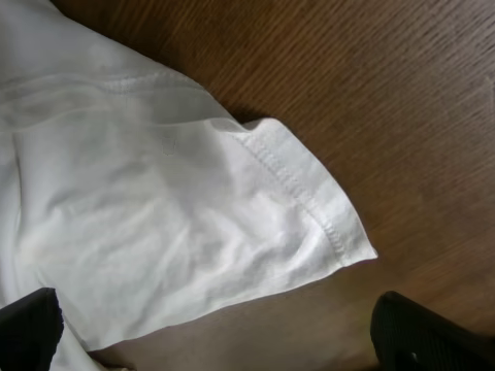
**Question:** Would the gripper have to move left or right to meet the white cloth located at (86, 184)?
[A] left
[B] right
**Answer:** [A]

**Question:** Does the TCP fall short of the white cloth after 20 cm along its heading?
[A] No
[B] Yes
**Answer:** [A]

